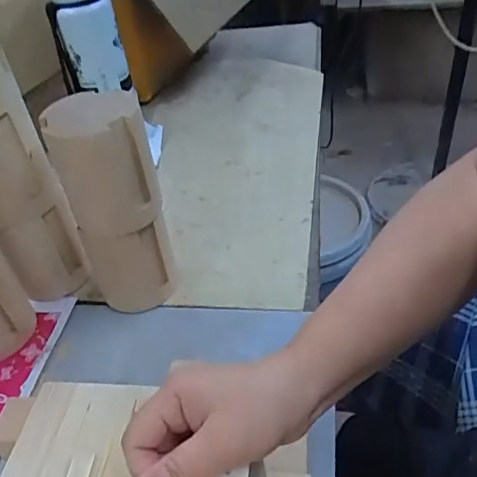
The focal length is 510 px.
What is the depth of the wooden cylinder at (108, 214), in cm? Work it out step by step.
Edge pixels: (82, 92), (147, 310)
Real size ≈ 20.5 cm
Size in the image = √((147 − 82)² + (310 − 92)²) = 227 px
Depth = focal length × real size ÷ size in the image = 510 × 20.5 ÷ 227 = 46.1 cm
